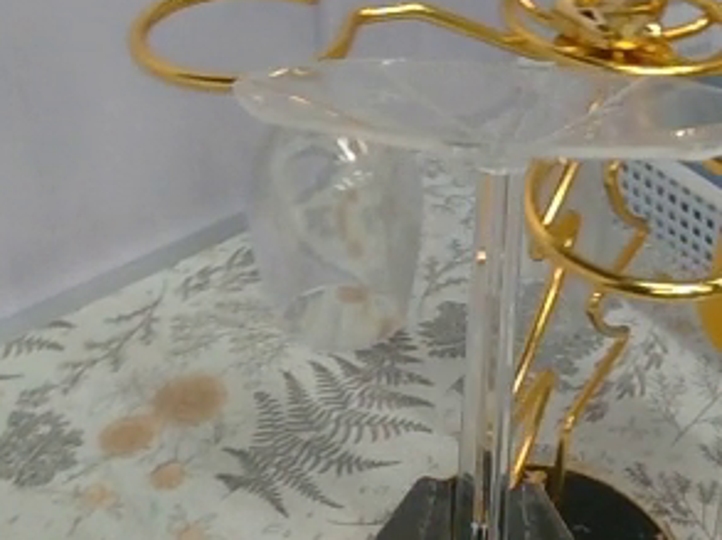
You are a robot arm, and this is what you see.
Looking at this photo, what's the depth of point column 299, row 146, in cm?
36.9 centimetres
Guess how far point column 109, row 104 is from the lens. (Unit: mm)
625 millimetres
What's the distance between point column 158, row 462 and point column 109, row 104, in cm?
23.0 centimetres
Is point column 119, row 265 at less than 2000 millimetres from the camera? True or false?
true
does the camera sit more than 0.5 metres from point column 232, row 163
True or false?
true
